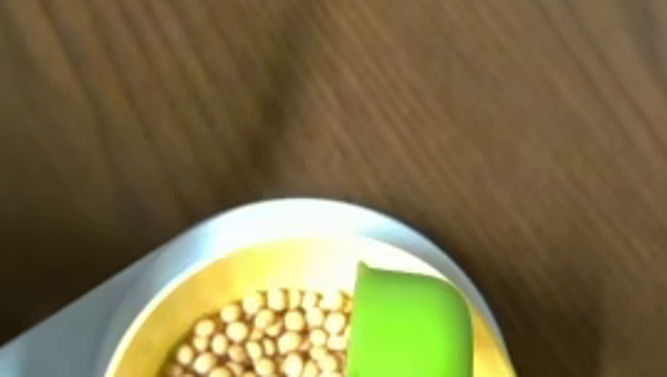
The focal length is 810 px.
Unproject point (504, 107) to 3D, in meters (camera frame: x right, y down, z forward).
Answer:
(0.072, -0.033, 0.344)

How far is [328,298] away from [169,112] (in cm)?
12.0

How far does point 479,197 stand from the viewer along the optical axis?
330mm

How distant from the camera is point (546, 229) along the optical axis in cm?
32.8

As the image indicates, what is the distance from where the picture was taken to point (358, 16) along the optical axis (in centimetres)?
35.3

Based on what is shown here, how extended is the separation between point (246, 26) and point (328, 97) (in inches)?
1.86

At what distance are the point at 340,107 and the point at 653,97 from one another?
0.135 meters

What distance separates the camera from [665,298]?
1.055 ft

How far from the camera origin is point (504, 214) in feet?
1.078

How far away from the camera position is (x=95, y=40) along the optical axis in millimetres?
343

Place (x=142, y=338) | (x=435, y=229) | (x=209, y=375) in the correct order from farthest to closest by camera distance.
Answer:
1. (x=435, y=229)
2. (x=209, y=375)
3. (x=142, y=338)

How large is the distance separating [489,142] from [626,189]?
0.197 feet

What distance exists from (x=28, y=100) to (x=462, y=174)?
0.180 metres

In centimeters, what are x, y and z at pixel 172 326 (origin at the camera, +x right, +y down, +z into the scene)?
(-4.7, 4.1, 23.4)

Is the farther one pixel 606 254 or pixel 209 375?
pixel 606 254

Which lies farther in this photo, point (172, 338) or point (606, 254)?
point (606, 254)

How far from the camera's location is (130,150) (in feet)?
1.077

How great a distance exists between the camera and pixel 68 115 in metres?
0.331

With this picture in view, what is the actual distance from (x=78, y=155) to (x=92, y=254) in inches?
1.65

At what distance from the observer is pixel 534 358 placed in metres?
0.310

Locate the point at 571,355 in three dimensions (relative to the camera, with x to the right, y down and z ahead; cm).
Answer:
(9.4, 6.6, 31.1)

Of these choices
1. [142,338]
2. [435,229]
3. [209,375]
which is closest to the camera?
[142,338]
